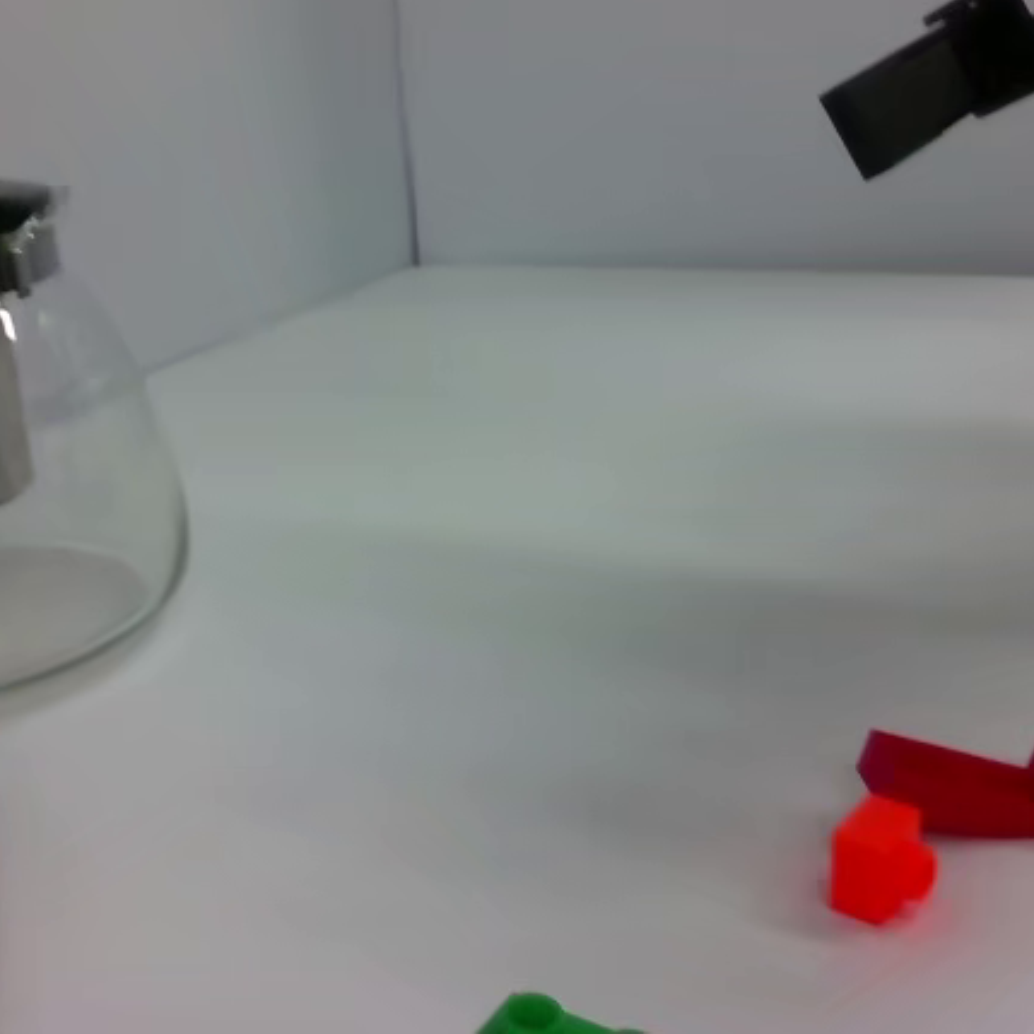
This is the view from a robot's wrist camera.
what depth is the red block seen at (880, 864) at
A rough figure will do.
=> 0.25m
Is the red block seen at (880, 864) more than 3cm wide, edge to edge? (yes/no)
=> No
